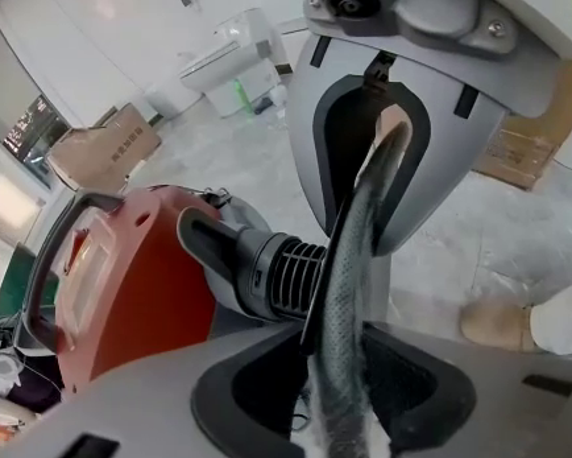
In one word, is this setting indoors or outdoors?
Indoors
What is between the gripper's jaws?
a long grey textured object
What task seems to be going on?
handling an object beside a machine
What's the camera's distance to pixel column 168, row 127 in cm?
about 199.4 cm
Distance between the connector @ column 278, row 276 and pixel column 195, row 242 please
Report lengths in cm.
about 5.4 cm
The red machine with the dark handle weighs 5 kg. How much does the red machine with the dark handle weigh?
The red machine weighs 5 kg.
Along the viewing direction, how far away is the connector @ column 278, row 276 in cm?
about 12.5 cm
